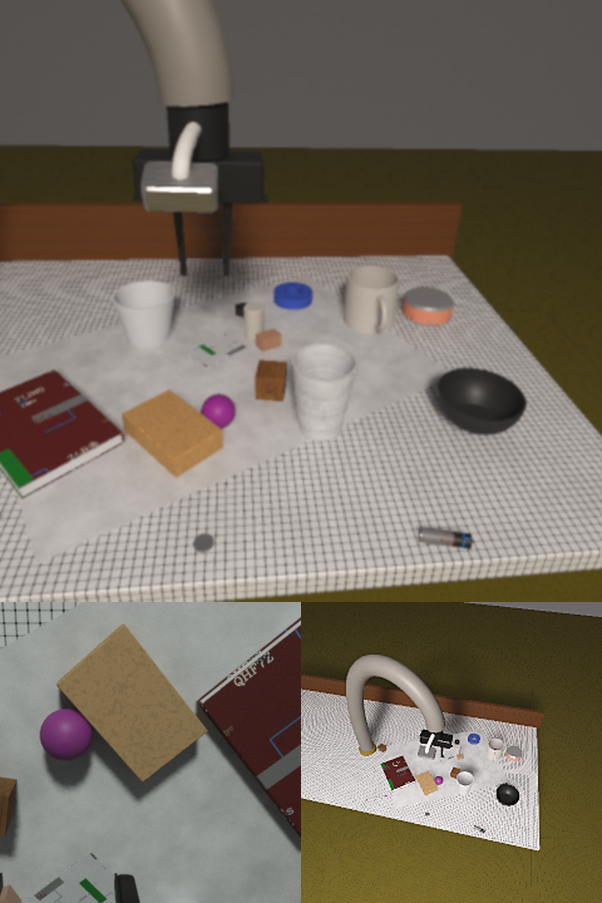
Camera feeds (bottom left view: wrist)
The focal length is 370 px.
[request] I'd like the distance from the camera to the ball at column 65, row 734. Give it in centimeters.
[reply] 27.6 centimeters.
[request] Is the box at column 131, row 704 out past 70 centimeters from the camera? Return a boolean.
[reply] False
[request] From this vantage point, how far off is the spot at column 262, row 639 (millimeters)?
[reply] 323 millimeters.
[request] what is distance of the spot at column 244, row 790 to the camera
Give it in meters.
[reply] 0.363 meters.
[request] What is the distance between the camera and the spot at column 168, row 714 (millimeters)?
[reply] 299 millimeters.
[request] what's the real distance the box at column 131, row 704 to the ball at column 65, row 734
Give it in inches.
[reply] 2.2 inches.
